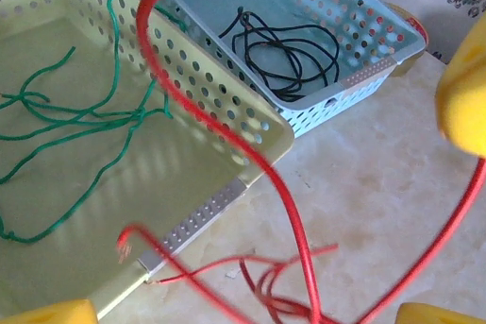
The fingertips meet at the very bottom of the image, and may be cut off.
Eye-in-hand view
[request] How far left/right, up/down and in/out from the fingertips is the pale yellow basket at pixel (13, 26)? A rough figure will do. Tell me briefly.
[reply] Estimate: 9 in left, 2 in up and 12 in forward.
